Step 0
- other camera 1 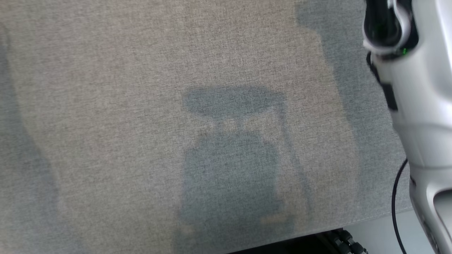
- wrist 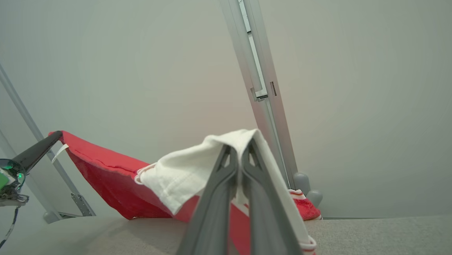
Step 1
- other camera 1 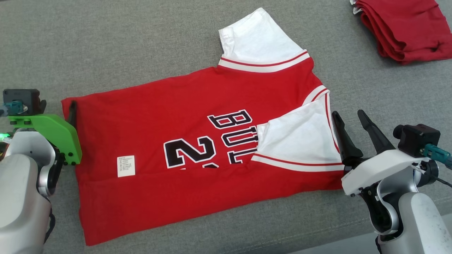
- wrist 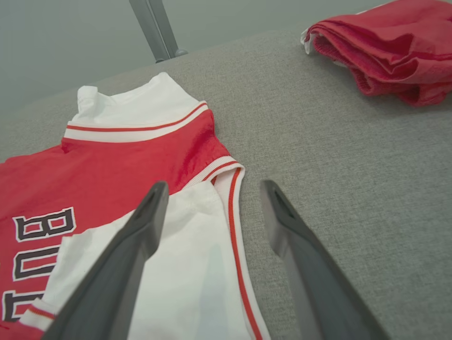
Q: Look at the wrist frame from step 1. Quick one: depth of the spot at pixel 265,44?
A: ~0.307m
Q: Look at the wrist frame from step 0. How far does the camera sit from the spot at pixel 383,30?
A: ~0.314m
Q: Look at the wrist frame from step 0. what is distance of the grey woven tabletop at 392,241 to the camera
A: ~0.172m
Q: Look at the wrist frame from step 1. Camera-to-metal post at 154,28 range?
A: ~0.542m
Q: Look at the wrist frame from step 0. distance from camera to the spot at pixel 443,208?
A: ~0.362m
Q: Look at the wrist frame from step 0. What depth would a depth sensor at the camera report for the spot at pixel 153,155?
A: ~0.624m
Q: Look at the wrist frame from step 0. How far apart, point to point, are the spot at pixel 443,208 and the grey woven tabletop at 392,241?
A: ~0.353m
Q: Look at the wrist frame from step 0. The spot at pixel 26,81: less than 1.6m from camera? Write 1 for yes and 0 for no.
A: 1
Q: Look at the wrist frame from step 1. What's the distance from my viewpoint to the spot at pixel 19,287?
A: ~0.156m
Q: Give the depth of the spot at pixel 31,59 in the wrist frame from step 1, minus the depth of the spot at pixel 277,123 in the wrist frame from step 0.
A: 0.110m
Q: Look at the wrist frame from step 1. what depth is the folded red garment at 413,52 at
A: ~0.161m
